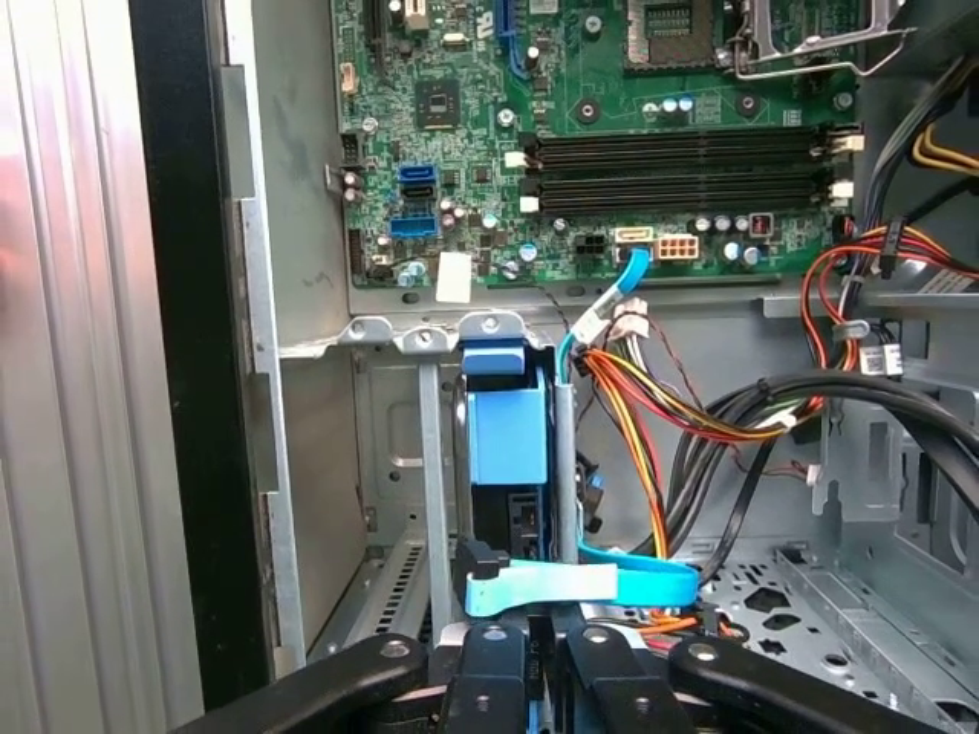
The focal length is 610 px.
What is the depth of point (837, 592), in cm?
27.9
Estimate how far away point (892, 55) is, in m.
0.262
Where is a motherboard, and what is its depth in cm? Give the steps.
Pixel: (542, 138)
Opposite edges: (343, 143), (845, 143)
Size in pixels = 845 − 343 = 502 px
Real size ≈ 23.4 cm
Distance = focal length × real size / size in pixels = 610 × 23.4 / 502 = 28.4 cm
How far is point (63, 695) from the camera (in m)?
0.367
